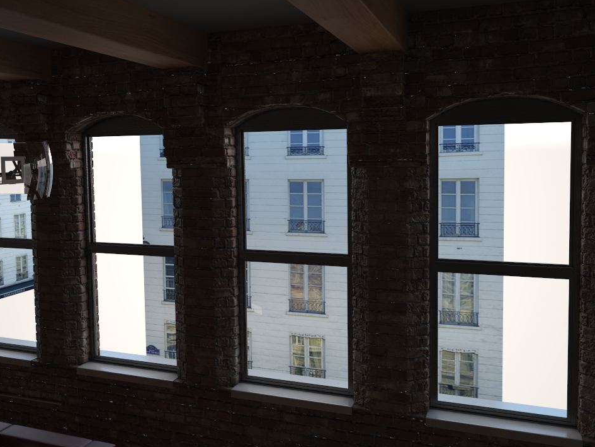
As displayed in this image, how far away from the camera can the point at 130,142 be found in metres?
4.65

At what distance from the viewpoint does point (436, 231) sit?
3899mm

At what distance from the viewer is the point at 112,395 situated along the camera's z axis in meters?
4.76

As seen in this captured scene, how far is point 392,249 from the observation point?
383 centimetres

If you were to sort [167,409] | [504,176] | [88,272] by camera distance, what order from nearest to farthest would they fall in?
1. [504,176]
2. [167,409]
3. [88,272]

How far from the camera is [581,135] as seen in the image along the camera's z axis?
350 cm

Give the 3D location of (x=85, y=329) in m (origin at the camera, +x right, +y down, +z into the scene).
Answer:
(-1.86, 0.92, 4.92)

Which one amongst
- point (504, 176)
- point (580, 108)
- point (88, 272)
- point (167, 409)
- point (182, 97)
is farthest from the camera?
point (88, 272)

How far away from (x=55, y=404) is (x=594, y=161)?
4.64 m

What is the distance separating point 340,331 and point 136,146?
2.25 metres

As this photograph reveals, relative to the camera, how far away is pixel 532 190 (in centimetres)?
367

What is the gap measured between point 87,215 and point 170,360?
144cm

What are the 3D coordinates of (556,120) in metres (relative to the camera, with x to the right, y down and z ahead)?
(1.66, -0.66, 3.56)

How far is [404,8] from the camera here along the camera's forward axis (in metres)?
3.43

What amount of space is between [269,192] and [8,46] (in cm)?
227

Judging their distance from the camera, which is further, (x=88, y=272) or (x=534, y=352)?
(x=88, y=272)

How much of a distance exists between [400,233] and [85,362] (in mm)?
3022

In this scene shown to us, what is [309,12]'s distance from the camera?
2497mm

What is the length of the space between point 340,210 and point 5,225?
325cm

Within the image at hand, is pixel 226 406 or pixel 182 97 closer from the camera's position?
pixel 182 97

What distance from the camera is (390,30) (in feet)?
9.79

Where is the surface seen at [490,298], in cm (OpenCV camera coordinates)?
(130, 50, 382)
